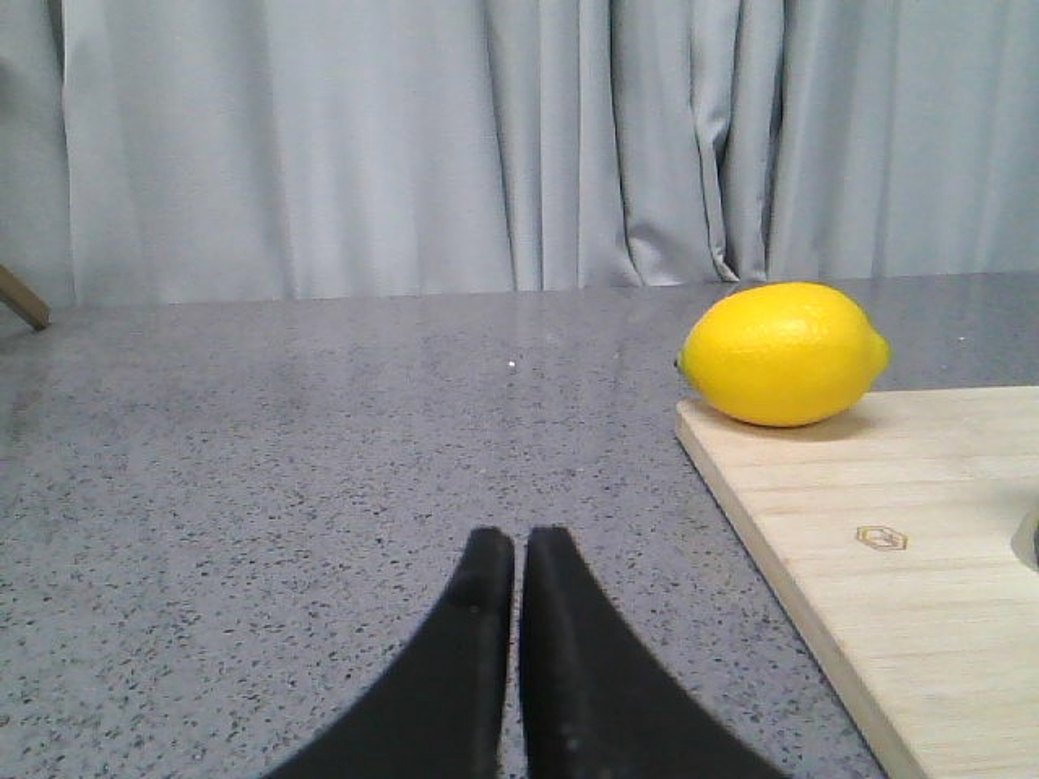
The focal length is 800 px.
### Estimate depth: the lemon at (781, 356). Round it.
Around 35 centimetres

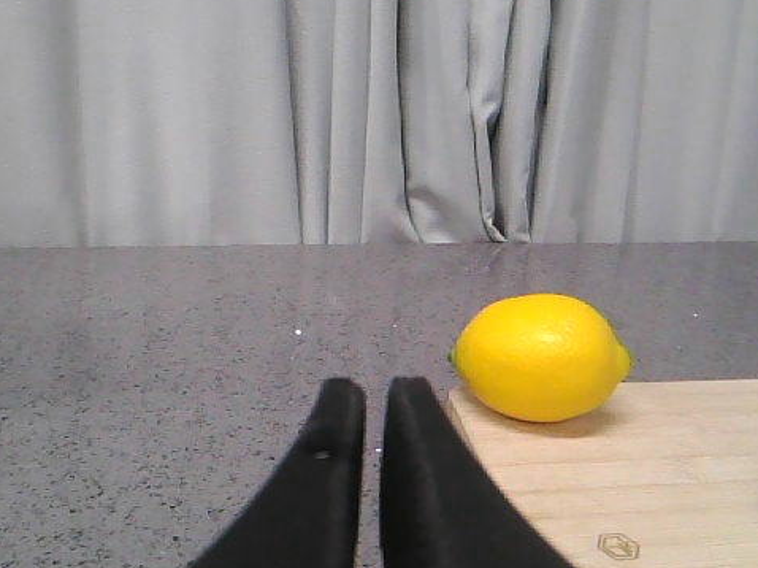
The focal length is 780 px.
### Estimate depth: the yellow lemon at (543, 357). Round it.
Around 39 centimetres

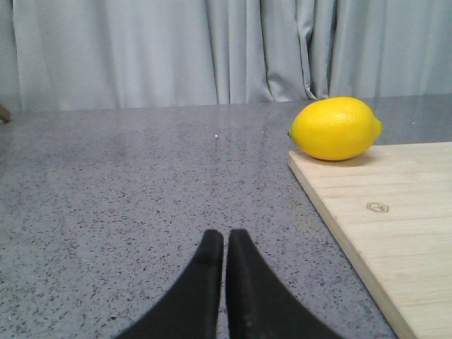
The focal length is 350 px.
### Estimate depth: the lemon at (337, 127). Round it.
Around 34 centimetres

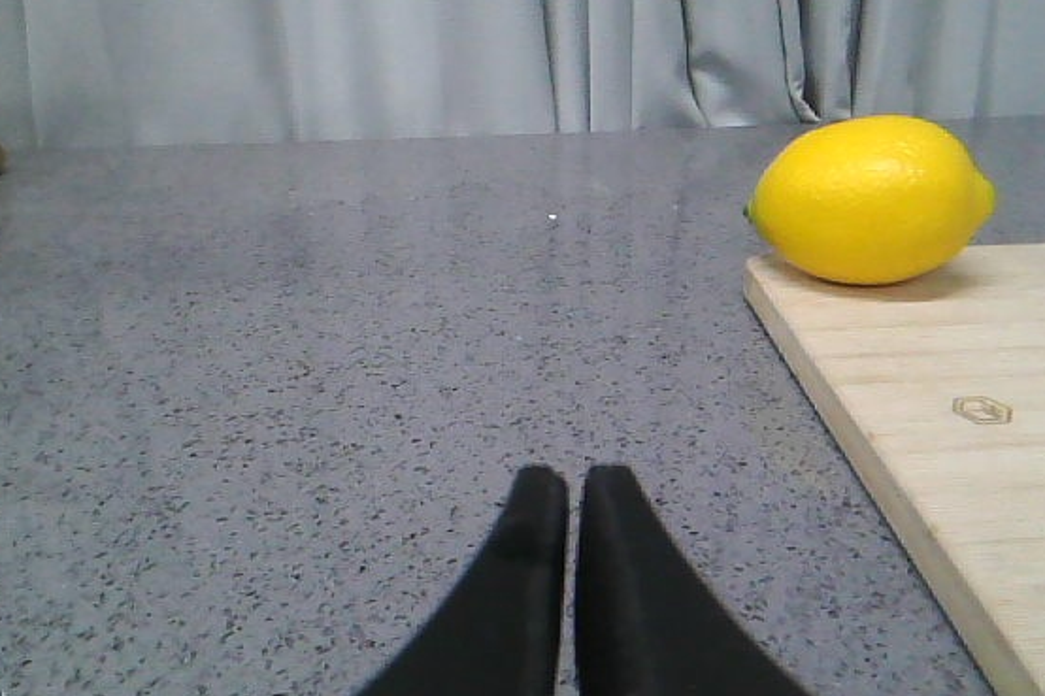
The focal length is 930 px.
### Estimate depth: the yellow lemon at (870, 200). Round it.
Around 34 centimetres

